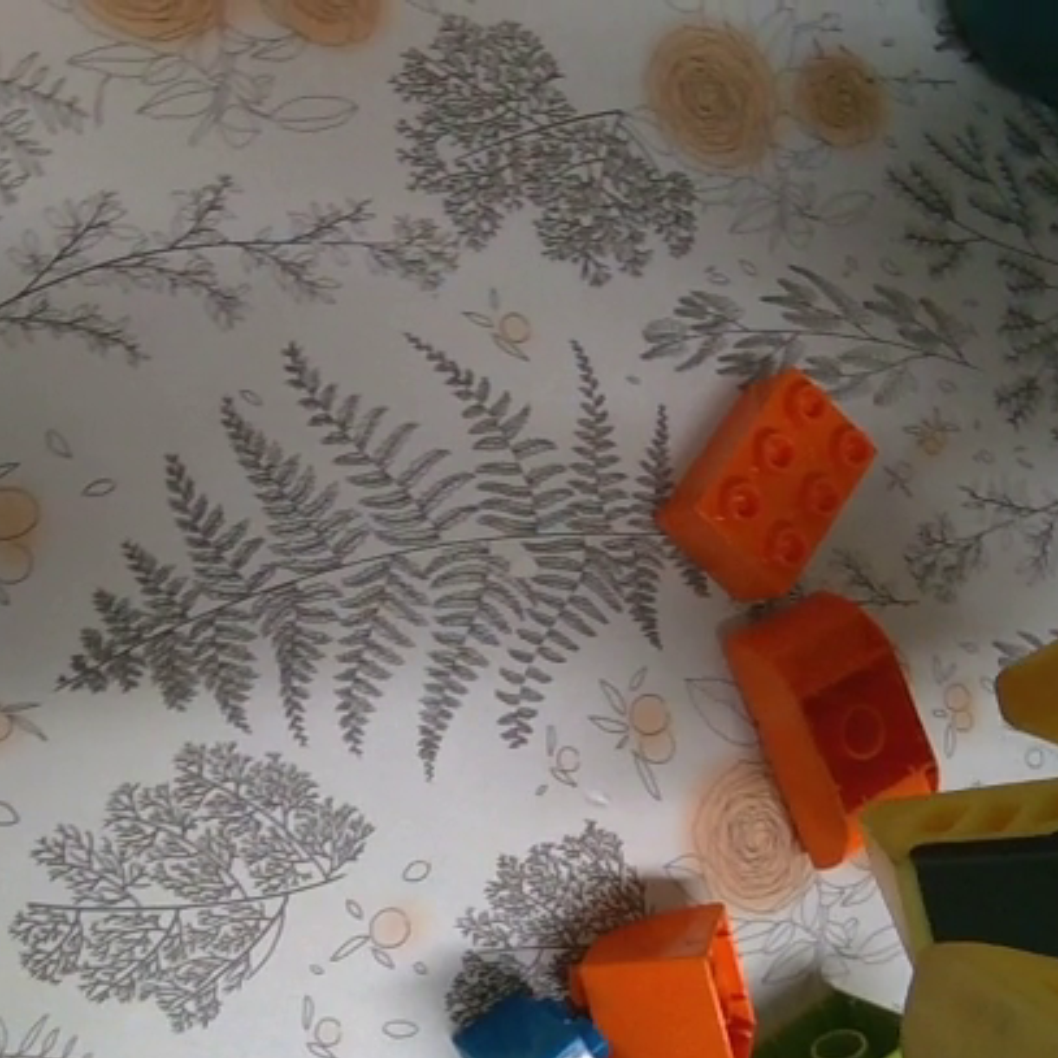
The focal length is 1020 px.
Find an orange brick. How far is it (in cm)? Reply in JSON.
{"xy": [752, 508], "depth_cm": 23.6}
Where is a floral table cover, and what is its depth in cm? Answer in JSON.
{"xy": [118, 599], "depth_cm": 21.4}
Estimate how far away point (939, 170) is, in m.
0.290
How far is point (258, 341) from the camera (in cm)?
22.7
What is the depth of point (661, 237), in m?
0.260
